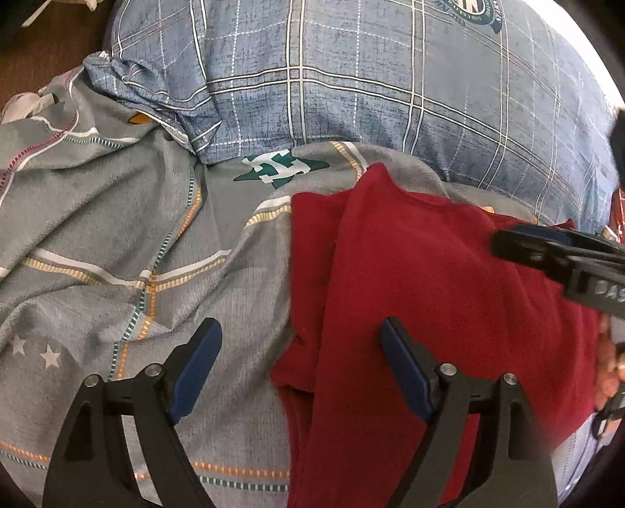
Input: Can you tell if the spot at pixel (431, 164) is closer to the camera than the spot at pixel (440, 226)? True or false?
Output: false
Input: How far back is the spot at pixel (204, 169) relative to the spot at pixel (442, 248), as seen by the camera? No need to be exact. Spell it out.
Output: twelve centimetres
Input: Distance of the spot at pixel (245, 451) from the lens? No need to be exact. Spell it out.
Output: nine centimetres
